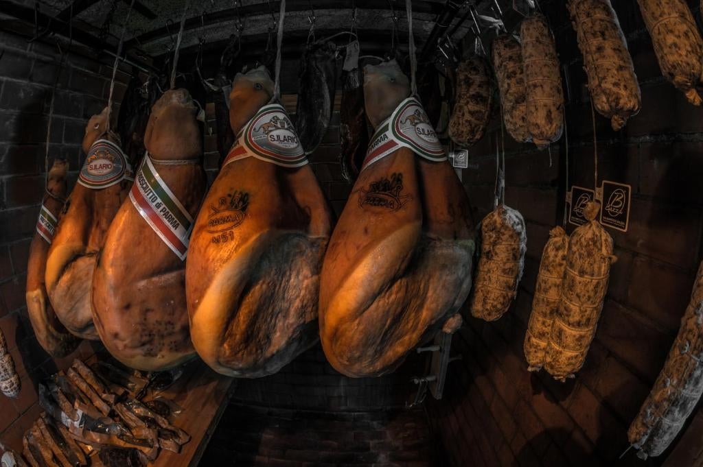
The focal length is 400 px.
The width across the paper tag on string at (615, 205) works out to 6.6 cm.
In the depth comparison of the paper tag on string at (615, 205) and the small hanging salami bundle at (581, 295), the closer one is the small hanging salami bundle.
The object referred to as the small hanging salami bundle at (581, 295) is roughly 36.0 cm long.
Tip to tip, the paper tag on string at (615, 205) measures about 10.9 cm.
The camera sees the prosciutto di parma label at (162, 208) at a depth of 88.6 cm.
